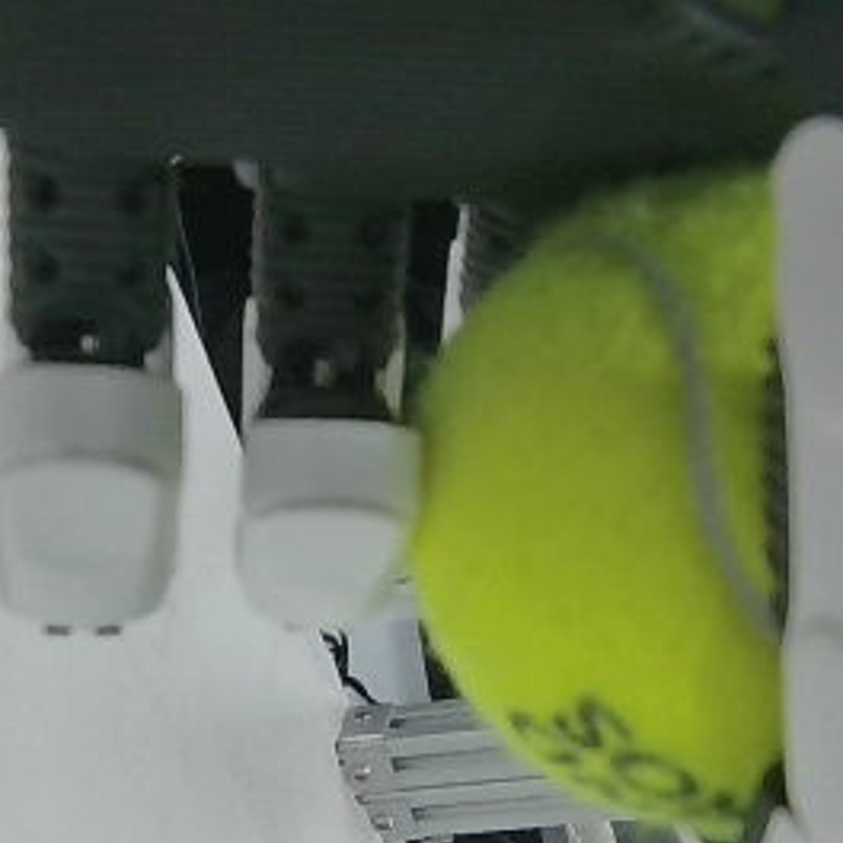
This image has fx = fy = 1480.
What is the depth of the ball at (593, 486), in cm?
11.0
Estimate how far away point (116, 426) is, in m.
0.12
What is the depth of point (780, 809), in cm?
9.6
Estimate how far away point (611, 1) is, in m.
0.08
